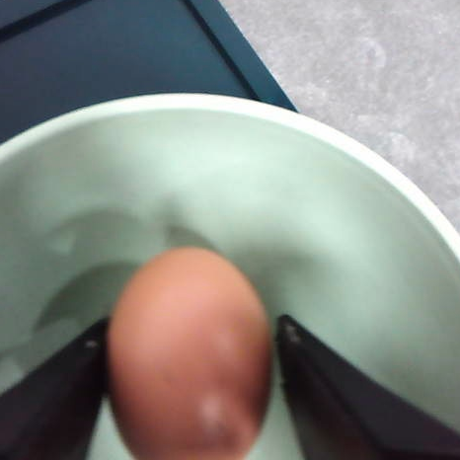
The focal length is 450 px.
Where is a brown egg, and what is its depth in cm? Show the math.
Position in the image: (190, 332)
Edges: (109, 353), (269, 353)
Apparent size = 269 - 109 = 160 px
Real size ~ 3.9 cm
Depth = focal length * real size / apparent size = 450 * 3.9 / 160 = 11.0 cm
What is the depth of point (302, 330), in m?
0.114
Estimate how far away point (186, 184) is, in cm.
12.4
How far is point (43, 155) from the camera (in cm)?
10.1
